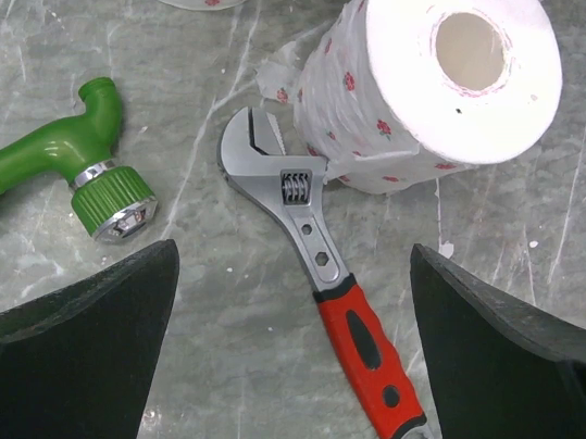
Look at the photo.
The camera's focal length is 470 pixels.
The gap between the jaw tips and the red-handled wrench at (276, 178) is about 14.4 cm.
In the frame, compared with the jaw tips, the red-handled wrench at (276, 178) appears higher.
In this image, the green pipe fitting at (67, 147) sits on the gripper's left.
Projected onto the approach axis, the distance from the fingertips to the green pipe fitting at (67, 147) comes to 9.1 cm.
